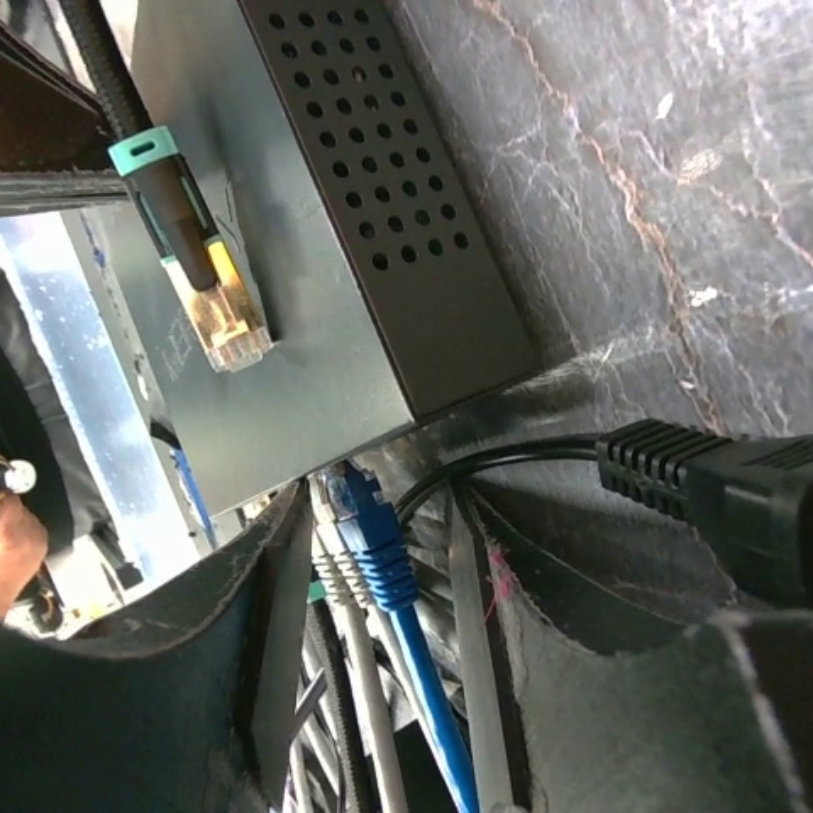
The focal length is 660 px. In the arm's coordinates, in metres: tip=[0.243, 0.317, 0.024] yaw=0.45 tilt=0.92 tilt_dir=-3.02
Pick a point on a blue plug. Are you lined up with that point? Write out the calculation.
Blue plug: at (366, 546)
Spot straight below the gripper: (379, 500)
Error right in the picture ≈ 0.005 m
Error up in the picture ≈ -0.005 m
Picture right, in the arm's axes = (cos(yaw), sin(yaw)) = (cos(0.45), sin(0.45)) = (0.900, 0.435)
Picture up, in the arm's axes = (-sin(yaw), cos(yaw)) = (-0.435, 0.900)
Move = error right * picture right + error up * picture up = 0.005 * (0.900, 0.435) + (-0.005) * (-0.435, 0.900) = (0.007, -0.002) m
New position = tip + move = (0.243, 0.317) + (0.007, -0.002) = (0.250, 0.315) m
Distance to move = sqrt(0.007^2 + (-0.002)^2) = 0.007 m
Lined up (within 0.02 m)? 0.007 < 0.02, so yes
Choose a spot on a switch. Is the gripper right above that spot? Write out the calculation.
Switch: at (324, 236)
Spot straight below the gripper: (379, 500)
Error right in the picture ≈ 0.008 m (measured parallel to the ground, though from here the point appears left of the landing spot)
Error up in the picture ≈ 0.067 m
Picture right, in the arm's axes = (cos(yaw), sin(yaw)) = (cos(0.45), sin(0.45)) = (0.900, 0.435)
Picture up, in the arm's axes = (-sin(yaw), cos(yaw)) = (-0.435, 0.900)
Move = error right * picture right + error up * picture up = 0.008 * (0.900, 0.435) + 0.067 * (-0.435, 0.900) = (-0.022, 0.064) m
New position = tip + move = (0.243, 0.317) + (-0.022, 0.064) = (0.221, 0.381) m
Distance to move = sqrt((-0.022)^2 + 0.064^2) = 0.068 m
Lined up (within 0.02 m)? 0.068 >= 0.02, so no
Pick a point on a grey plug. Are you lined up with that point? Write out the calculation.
Grey plug: at (329, 578)
Spot straight below the gripper: (379, 500)
Error right in the picture ≈ -0.009 m
Error up in the picture ≈ -0.029 m
Picture right, in the arm's axes = (cos(yaw), sin(yaw)) = (cos(0.45), sin(0.45)) = (0.900, 0.435)
Picture up, in the arm's axes = (-sin(yaw), cos(yaw)) = (-0.435, 0.900)
Move = error right * picture right + error up * picture up = -0.009 * (0.900, 0.435) + (-0.029) * (-0.435, 0.900) = (0.005, -0.030) m
New position = tip + move = (0.243, 0.317) + (0.005, -0.030) = (0.248, 0.287) m
Distance to move = sqrt(0.005^2 + (-0.030)^2) = 0.030 m
Lined up (within 0.02 m)? 0.030 >= 0.02, so no
